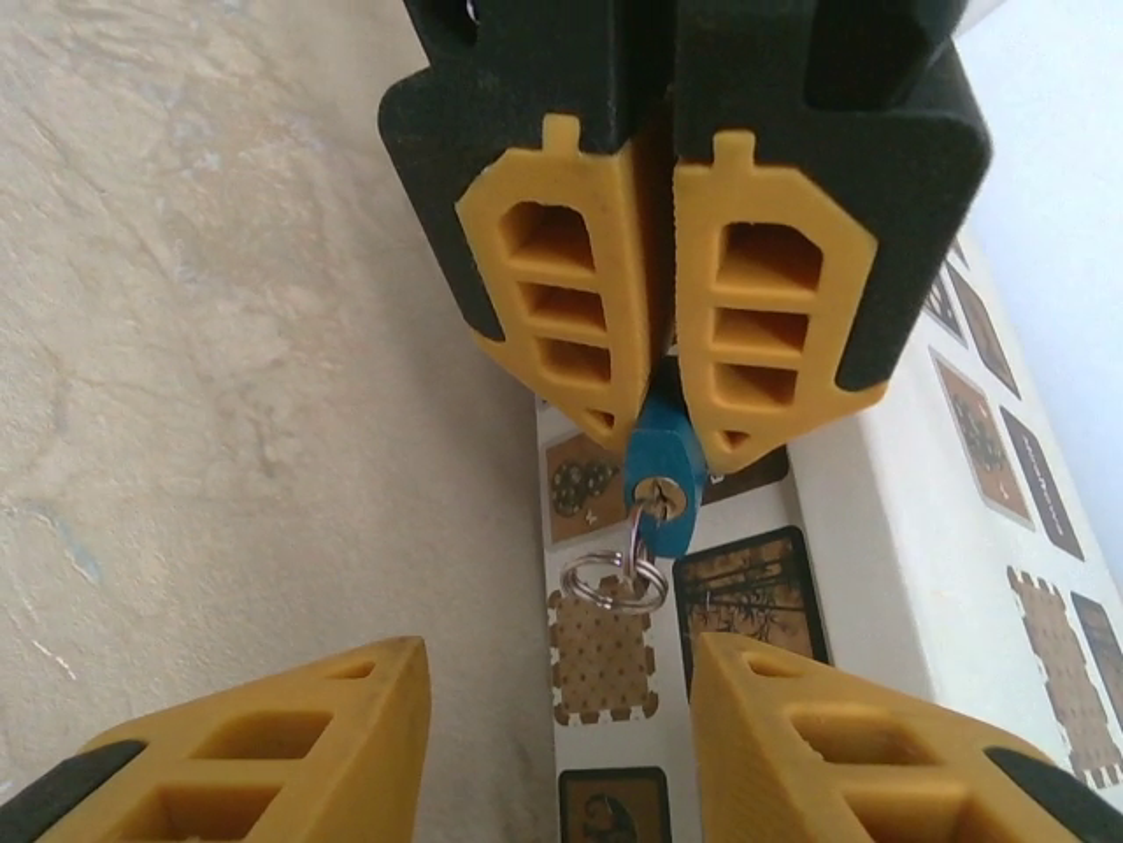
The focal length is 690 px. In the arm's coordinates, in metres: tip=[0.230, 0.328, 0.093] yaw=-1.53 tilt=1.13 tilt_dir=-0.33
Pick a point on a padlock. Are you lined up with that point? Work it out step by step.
Padlock: pixel (658, 469)
Where the gripper would land if lowered straight down: (344, 723)
Offset right in the picture ≈ 0.009 m
Offset up in the picture ≈ 0.027 m
Picture right, in the arm's axes = (cos(yaw), sin(yaw)) = (cos(-1.53), sin(-1.53)) = (0.041, -0.999)
Picture up, in the arm's axes = (-sin(yaw), cos(yaw)) = (0.999, 0.041)
Move = offset right · picture right + offset up · picture up = 0.009 · (0.041, -0.999) + 0.027 · (0.999, 0.041) = (0.027, -0.008) m
Target = tip + move = (0.230, 0.328) + (0.027, -0.008) = (0.257, 0.320) m
Distance to move = √(0.027² + (-0.008)²) = 0.028 m
Lined up (within 0.02 m)? 0.028 ≥ 0.02, so no
